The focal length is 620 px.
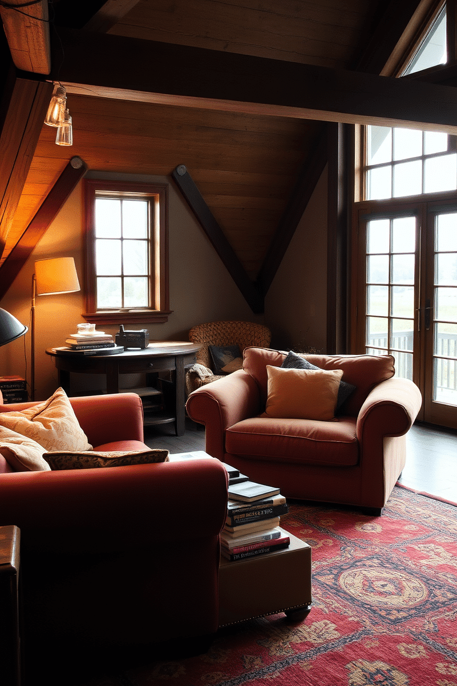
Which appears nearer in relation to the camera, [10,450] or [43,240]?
[10,450]

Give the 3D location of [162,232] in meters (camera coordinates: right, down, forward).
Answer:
(-0.67, -1.12, 6.18)

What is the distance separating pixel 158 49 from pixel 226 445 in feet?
7.23

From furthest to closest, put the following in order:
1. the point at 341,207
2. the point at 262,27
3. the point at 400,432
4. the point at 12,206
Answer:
the point at 341,207 > the point at 262,27 > the point at 12,206 > the point at 400,432

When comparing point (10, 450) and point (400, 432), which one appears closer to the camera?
point (10, 450)

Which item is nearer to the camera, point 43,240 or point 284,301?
point 43,240

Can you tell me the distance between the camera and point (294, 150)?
20.1ft

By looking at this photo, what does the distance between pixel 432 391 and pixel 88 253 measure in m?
3.39

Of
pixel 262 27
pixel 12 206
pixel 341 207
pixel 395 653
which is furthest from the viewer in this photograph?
pixel 341 207

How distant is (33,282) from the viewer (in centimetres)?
557

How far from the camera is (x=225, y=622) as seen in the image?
90.1 inches

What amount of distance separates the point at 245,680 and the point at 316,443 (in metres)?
1.60

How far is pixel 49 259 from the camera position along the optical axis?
536cm

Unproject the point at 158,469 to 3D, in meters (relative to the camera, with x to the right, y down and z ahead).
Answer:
(-0.24, 0.42, 2.09)

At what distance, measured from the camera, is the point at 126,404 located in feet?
11.2

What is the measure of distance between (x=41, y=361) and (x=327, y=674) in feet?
14.2

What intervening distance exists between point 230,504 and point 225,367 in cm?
369

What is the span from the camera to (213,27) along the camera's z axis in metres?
4.78

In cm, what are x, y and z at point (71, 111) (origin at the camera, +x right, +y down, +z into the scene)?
(-131, -192, 503)

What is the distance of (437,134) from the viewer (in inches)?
202

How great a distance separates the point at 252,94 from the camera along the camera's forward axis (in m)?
3.19

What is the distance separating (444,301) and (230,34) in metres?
2.82

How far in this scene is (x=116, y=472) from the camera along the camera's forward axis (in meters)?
2.06
